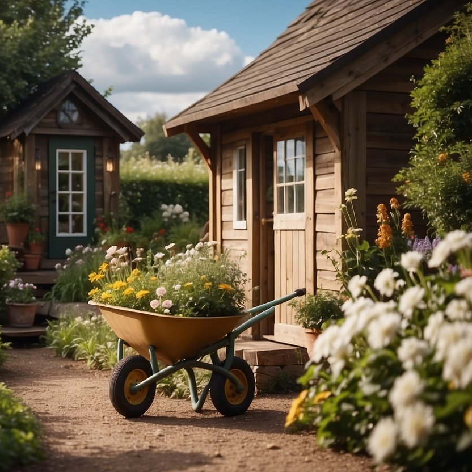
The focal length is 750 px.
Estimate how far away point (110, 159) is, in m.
13.80
